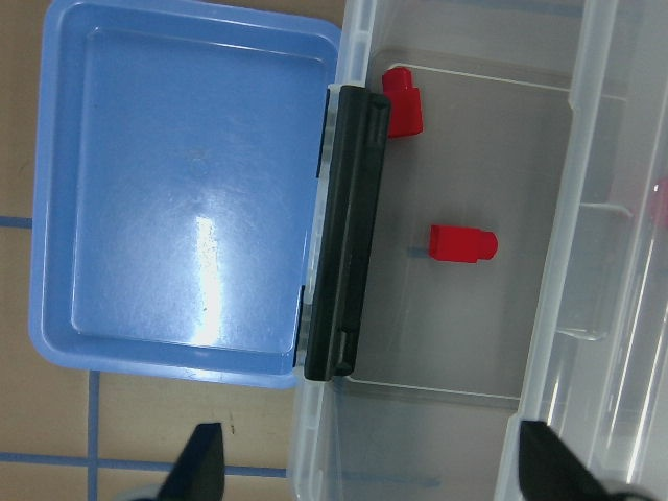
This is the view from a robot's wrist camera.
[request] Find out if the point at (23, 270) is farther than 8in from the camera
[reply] Yes.
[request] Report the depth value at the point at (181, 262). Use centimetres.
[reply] Roughly 46.2cm from the viewpoint.
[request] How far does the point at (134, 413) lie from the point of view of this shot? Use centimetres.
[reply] Roughly 48.1cm from the viewpoint.
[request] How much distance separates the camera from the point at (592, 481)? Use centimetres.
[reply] Depth: 11.1cm.
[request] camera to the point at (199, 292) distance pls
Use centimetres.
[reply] It's roughly 46.6cm from the lens.
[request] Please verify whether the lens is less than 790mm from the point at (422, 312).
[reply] Yes.
